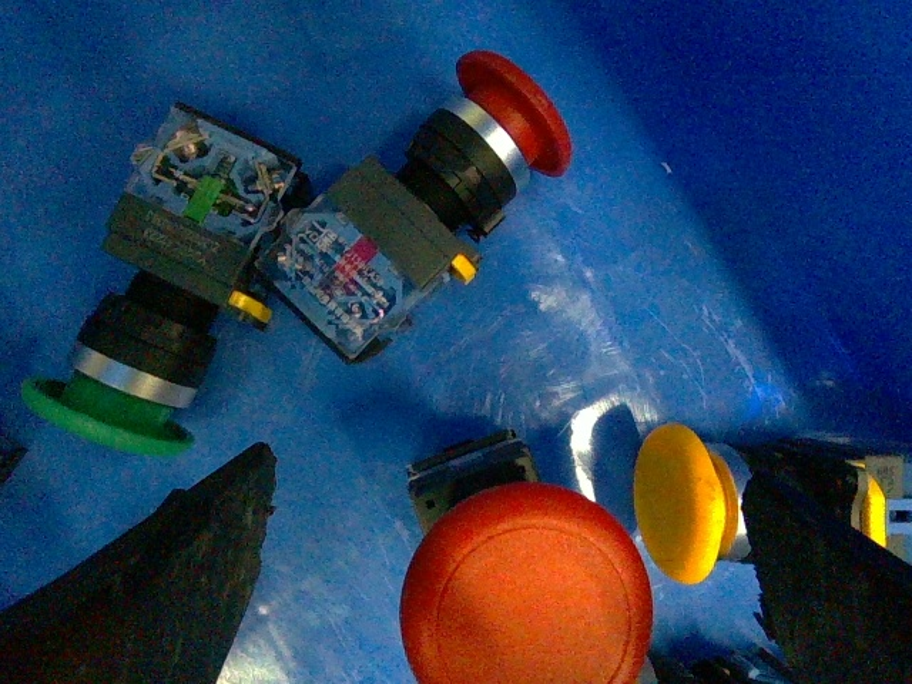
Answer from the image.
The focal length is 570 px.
Tell me how the hand must move, in its own frame, to be at the upright red button at pixel <527, 592>. In centimetres, please.
right: 0.2 cm, down: 0.2 cm and back: 2.4 cm
